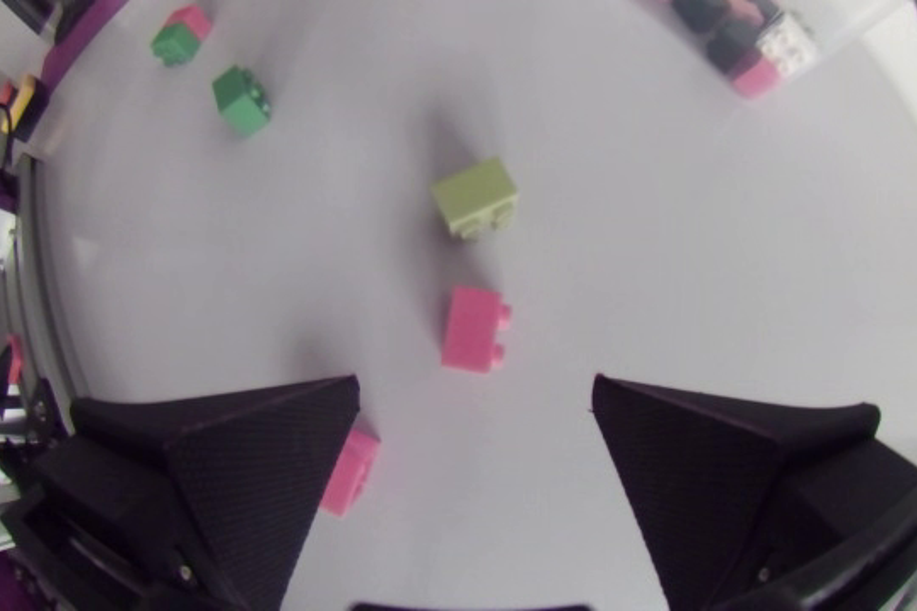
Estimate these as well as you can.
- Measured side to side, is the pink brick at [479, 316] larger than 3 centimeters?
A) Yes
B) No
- B)
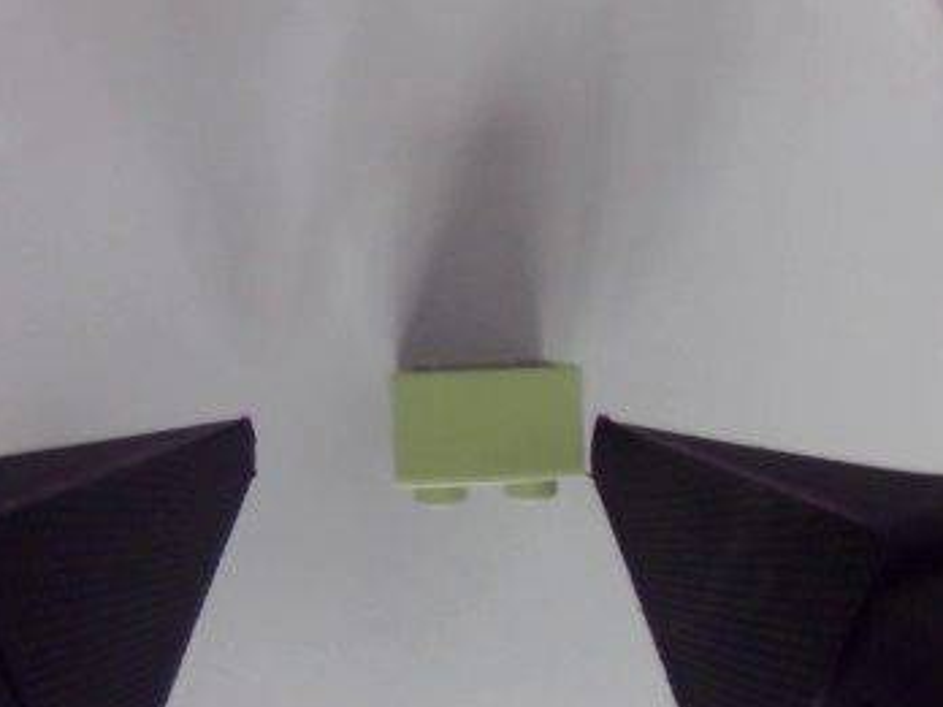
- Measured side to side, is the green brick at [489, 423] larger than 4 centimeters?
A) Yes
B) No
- B)
